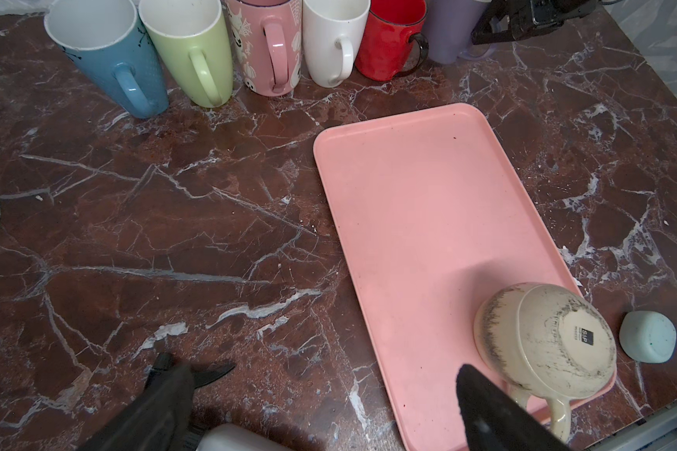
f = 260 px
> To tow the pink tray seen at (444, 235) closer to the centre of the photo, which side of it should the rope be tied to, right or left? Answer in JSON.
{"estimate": "left"}
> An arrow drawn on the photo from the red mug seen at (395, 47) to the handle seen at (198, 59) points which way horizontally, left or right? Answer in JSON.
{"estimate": "left"}
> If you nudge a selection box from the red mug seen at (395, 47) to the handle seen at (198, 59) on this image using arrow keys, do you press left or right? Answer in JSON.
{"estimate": "left"}
